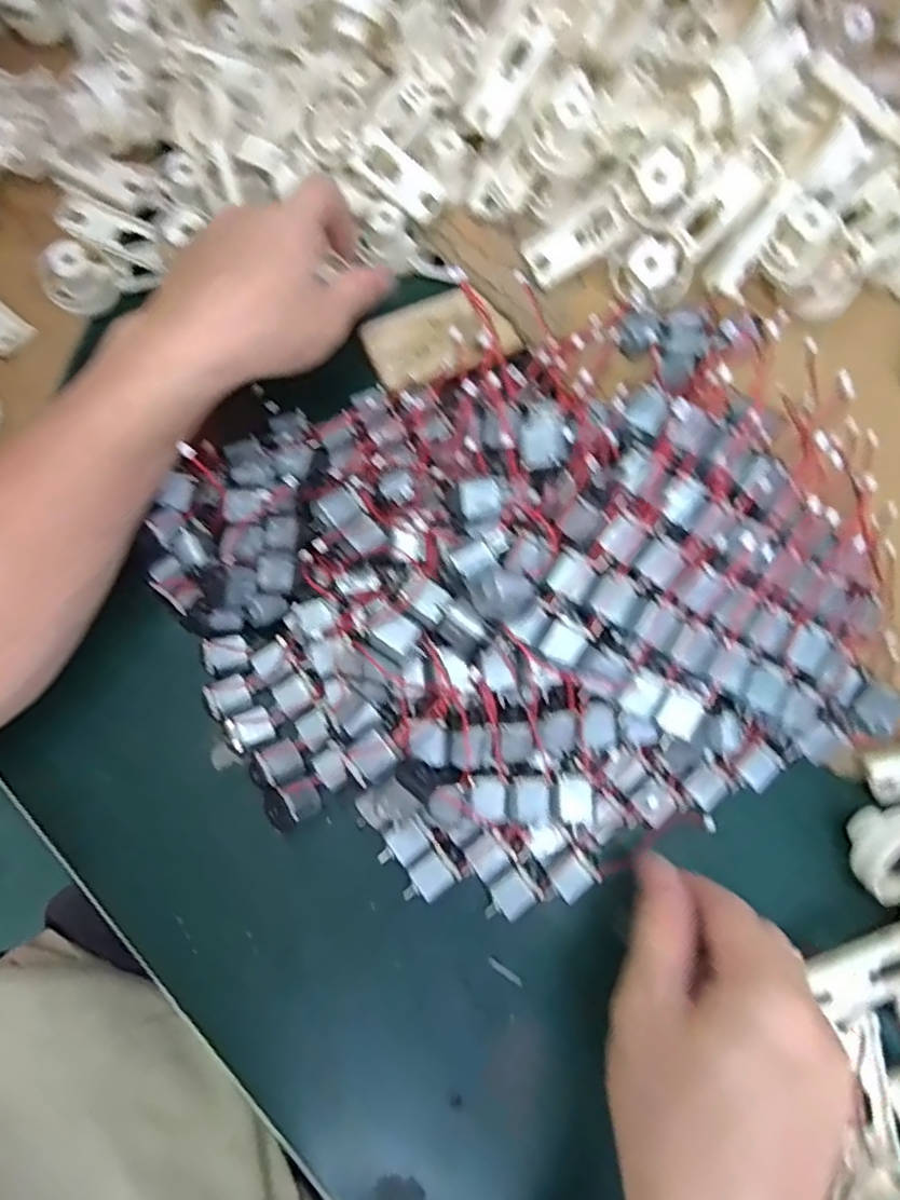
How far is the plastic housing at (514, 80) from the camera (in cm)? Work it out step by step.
Edges: (544, 12), (472, 131)
True span ≈ 7.4 cm
Span in the image = √((544 - 472)² + (131 - 12)²) = 139 px
Focal length ≈ 670 px
Distance from the camera = focal length · true span / span in the image = 670 · 7.4 / 139 = 35.7 cm
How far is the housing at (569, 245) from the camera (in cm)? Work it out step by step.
Edges: (529, 276), (620, 207)
True span ≈ 6.2 cm
Span in the image = √((620 - 529)² + (276 - 207)²) = 114 px
Distance from the camera = focal length · true span / span in the image = 670 · 6.2 / 114 = 36.4 cm
